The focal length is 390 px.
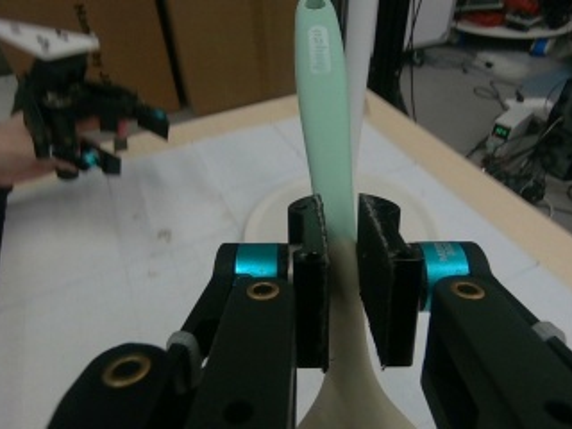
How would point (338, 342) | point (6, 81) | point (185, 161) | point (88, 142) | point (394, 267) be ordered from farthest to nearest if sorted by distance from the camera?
1. point (6, 81)
2. point (185, 161)
3. point (88, 142)
4. point (338, 342)
5. point (394, 267)

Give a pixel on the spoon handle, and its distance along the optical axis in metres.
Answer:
(326,108), 0.113 metres

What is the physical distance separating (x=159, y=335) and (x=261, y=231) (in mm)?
145

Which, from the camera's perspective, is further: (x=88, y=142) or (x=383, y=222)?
(x=88, y=142)

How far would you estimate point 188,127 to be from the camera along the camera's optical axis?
653 millimetres

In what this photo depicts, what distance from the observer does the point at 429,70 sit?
2.301 m

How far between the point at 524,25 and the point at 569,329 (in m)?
2.659

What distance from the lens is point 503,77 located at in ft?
7.203

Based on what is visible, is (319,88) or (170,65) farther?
(170,65)

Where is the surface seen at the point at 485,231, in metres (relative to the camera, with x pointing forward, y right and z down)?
(0.421, 0.221, 0.019)

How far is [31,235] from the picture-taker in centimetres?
45.2

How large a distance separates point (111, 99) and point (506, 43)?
9.566ft

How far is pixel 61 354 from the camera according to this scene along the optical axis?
33.8 centimetres

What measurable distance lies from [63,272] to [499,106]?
2.139m

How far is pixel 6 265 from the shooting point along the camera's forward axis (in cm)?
42.0

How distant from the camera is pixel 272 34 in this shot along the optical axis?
6.161 feet

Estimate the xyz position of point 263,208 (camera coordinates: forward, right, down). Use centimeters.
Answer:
(45.2, -2.5, -0.7)

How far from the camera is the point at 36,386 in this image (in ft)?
1.045
